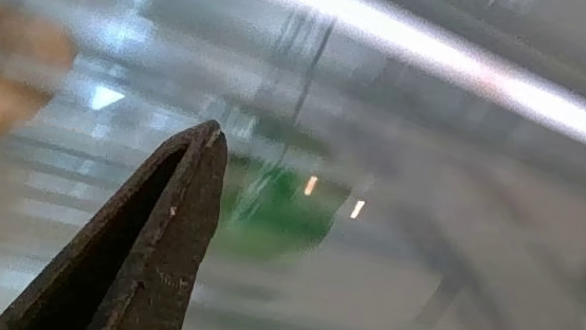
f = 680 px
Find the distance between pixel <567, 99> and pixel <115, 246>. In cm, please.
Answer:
Approximately 14.6 centimeters
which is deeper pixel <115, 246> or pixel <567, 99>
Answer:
Pixel <567, 99>
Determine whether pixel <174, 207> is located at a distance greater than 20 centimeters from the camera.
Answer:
Nope
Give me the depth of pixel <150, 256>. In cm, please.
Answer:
Approximately 9.4 centimeters
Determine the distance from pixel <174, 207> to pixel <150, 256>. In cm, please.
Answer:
Approximately 1.1 centimeters
